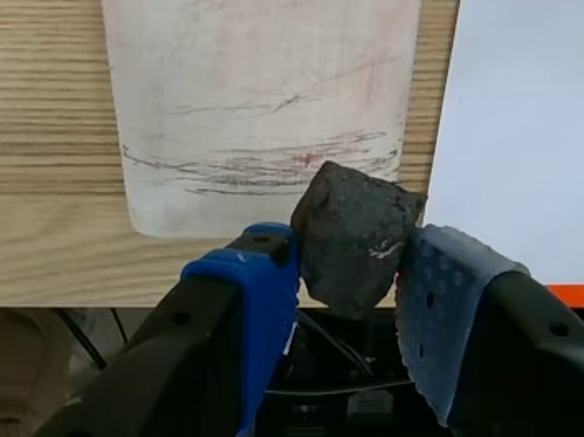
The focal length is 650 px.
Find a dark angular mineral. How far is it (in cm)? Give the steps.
Position in the image: (356, 235)
Opposite edges: (292, 218), (401, 263)
Size in pixels = sqrt((401 - 292)^2 + (263 - 218)^2) = 118 px
Real size ≈ 2.3 cm
Depth = focal length * real size / size in pixels = 650 * 2.3 / 118 = 12.7 cm
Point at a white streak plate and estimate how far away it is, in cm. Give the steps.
Position in the image: (262, 19)
Opposite edges: (106, 37), (416, 37)
Size in pixels = 416 - 106 = 310 px
Real size ≈ 6.0 cm
Depth = focal length * real size / size in pixels = 650 * 6.0 / 310 = 12.6 cm
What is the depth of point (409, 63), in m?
0.131
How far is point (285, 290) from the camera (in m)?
0.128
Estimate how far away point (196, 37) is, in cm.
12.6
